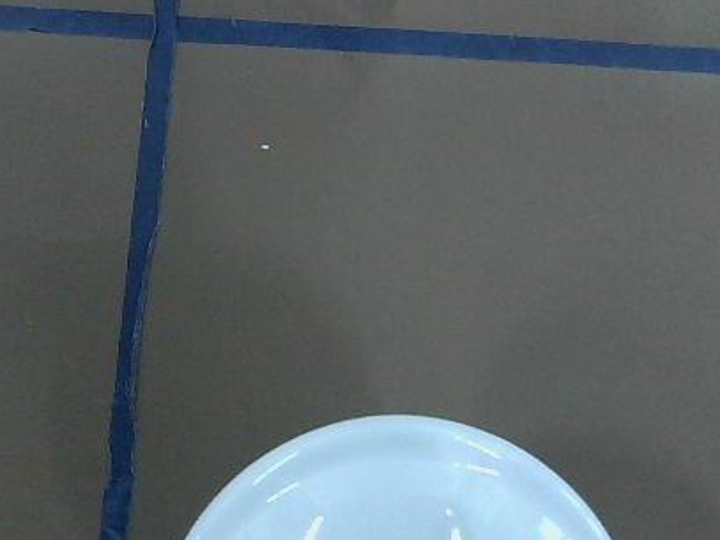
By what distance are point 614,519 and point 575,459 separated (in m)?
0.02

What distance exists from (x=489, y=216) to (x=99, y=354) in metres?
0.15

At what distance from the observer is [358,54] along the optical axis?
0.30 meters

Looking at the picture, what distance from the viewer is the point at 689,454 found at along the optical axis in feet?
0.94

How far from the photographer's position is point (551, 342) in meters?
0.29

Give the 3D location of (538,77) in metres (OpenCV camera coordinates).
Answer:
(0.066, -0.071, 0.301)

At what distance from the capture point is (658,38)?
30.4 cm

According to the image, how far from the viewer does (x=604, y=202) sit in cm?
29.7

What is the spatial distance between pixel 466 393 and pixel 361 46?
0.13m

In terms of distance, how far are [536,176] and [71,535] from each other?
204 millimetres

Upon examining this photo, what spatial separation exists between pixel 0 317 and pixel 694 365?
244 mm

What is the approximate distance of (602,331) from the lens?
0.958ft

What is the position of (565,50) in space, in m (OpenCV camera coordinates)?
(0.076, -0.081, 0.303)

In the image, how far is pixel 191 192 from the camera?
0.965 feet

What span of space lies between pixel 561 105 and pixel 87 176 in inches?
6.86

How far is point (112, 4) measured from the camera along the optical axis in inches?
11.84

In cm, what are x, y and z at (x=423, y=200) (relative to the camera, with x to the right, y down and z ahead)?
(2.3, -2.5, 29.6)

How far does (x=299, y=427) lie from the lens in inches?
11.26
